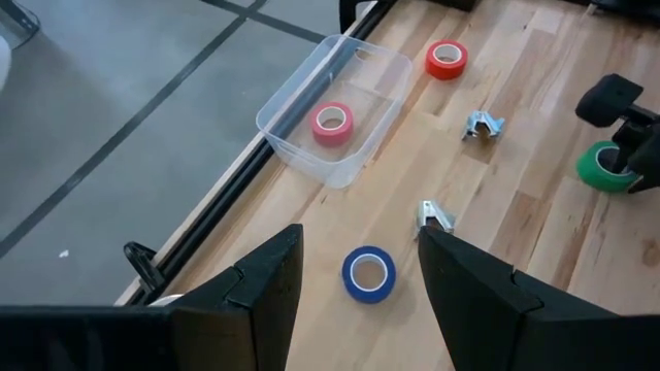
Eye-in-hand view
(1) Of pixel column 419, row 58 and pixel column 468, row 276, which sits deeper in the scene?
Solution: pixel column 419, row 58
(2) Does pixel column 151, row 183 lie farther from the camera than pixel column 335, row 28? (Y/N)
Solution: N.
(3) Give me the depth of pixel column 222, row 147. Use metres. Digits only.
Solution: 1.60
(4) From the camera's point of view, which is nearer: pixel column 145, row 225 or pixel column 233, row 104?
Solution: pixel column 145, row 225
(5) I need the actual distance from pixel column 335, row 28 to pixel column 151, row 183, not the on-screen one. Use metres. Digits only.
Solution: 1.32
